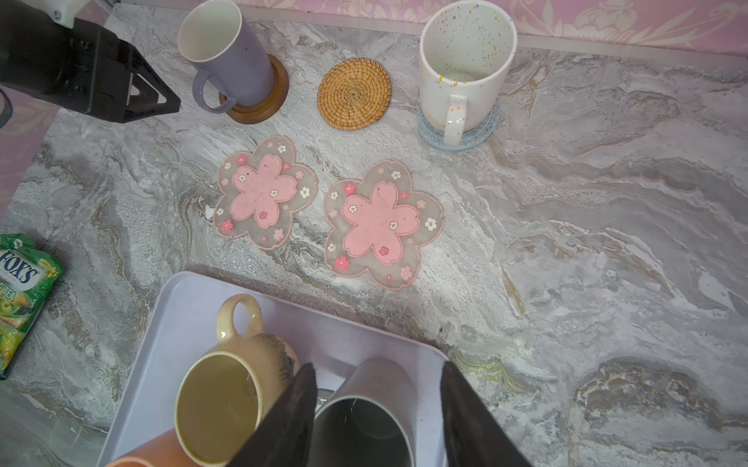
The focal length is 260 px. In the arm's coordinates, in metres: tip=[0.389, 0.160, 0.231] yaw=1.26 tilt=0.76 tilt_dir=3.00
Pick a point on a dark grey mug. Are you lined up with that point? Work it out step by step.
Dark grey mug: at (364, 424)
Spot straight below the gripper: (402, 329)
Gap right in the picture: about -0.043 m
Gap up in the picture: about -0.087 m
Picture right, in the arm's axes = (cos(yaw), sin(yaw)) = (cos(1.26), sin(1.26)) = (0.306, 0.952)
Picture up, in the arm's axes = (-sin(yaw), cos(yaw)) = (-0.952, 0.306)
Move = gap right * picture right + gap up * picture up = -0.043 * (0.306, 0.952) + (-0.087) * (-0.952, 0.306) = (0.070, -0.068) m
Goal = tip + move = (0.389, 0.160) + (0.070, -0.068) = (0.459, 0.092) m
Length of the move = sqrt(0.070^2 + (-0.068)^2) = 0.098 m
Lined up (within 0.02 m)? 0.098 >= 0.02, so no
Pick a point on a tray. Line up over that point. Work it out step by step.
Tray: at (170, 323)
Spot straight below the gripper: (402, 329)
Gap right in the picture: about -0.303 m
Gap up in the picture: about 0.006 m
Picture right, in the arm's axes = (cos(yaw), sin(yaw)) = (cos(1.26), sin(1.26)) = (0.306, 0.952)
Picture up, in the arm's axes = (-sin(yaw), cos(yaw)) = (-0.952, 0.306)
Move = gap right * picture right + gap up * picture up = -0.303 * (0.306, 0.952) + 0.006 * (-0.952, 0.306) = (-0.098, -0.287) m
Goal = tip + move = (0.389, 0.160) + (-0.098, -0.287) = (0.291, -0.127) m
Length of the move = sqrt((-0.098)^2 + (-0.287)^2) = 0.303 m
Already lined up (within 0.02 m)? 0.303 >= 0.02, so no
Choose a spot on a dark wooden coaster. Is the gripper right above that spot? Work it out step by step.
Dark wooden coaster: at (276, 101)
Spot straight below the gripper: (402, 329)
Gap right in the picture: about -0.175 m
Gap up in the picture: about 0.297 m
Picture right, in the arm's axes = (cos(yaw), sin(yaw)) = (cos(1.26), sin(1.26)) = (0.306, 0.952)
Picture up, in the arm's axes = (-sin(yaw), cos(yaw)) = (-0.952, 0.306)
Move = gap right * picture right + gap up * picture up = -0.175 * (0.306, 0.952) + 0.297 * (-0.952, 0.306) = (-0.336, -0.076) m
Goal = tip + move = (0.389, 0.160) + (-0.336, -0.076) = (0.053, 0.084) m
Length of the move = sqrt((-0.336)^2 + (-0.076)^2) = 0.344 m
Lined up (within 0.02 m)? 0.344 >= 0.02, so no
